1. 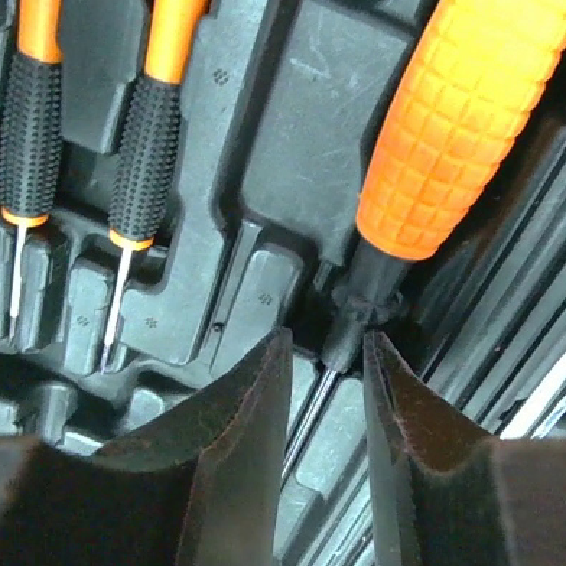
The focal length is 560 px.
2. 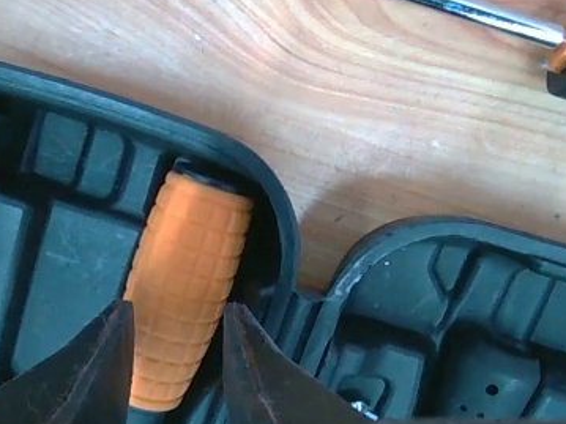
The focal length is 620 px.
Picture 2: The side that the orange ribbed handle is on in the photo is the left.
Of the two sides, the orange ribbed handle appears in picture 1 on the right.
